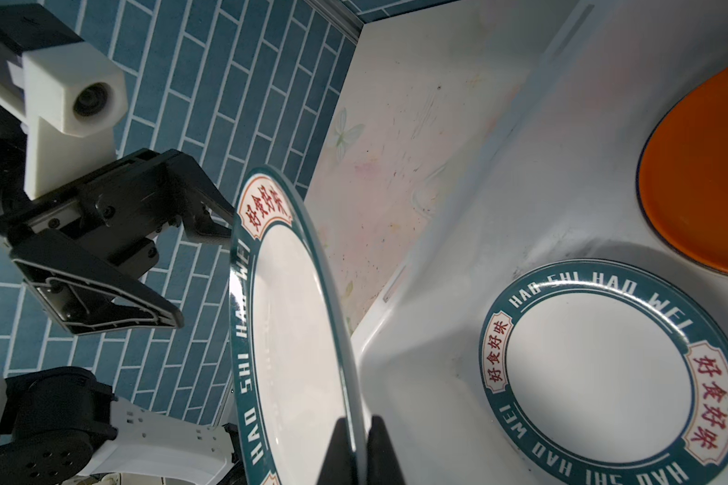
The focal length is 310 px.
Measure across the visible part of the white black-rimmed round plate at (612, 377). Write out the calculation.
True span ≈ 17.8 cm
Edges: (561, 481), (662, 279)
Span in the image = √((662 - 561)² + (481 - 279)²) = 226 px
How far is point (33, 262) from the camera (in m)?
0.140
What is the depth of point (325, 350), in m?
0.136
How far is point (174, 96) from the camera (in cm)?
55.2
